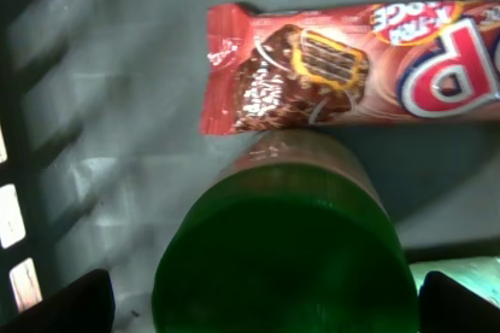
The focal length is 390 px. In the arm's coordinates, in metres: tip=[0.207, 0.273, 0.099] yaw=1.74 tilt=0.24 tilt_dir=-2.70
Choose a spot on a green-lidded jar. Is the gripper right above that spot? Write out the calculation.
Green-lidded jar: pixel (284, 294)
Going straight down, the gripper lands at: (258, 293)
Offset right in the image ≈ 0.007 m
Offset up in the image ≈ 0.005 m
Image right, in the arm's axes = (cos(yaw), sin(yaw)) = (cos(1.74), sin(1.74)) = (-0.168, 0.986)
Image up, in the arm's axes = (-sin(yaw), cos(yaw)) = (-0.986, -0.168)
Move = offset right × image right + offset up × image up = 0.007 × (-0.168, 0.986) + 0.005 × (-0.986, -0.168) = (-0.006, 0.006) m
Target = tip + move = (0.207, 0.273) + (-0.006, 0.006) = (0.201, 0.279) m
Distance to move = √((-0.006)² + 0.006²) = 0.008 m
Lined up (within 0.02 m)? 0.008 < 0.02, so yes
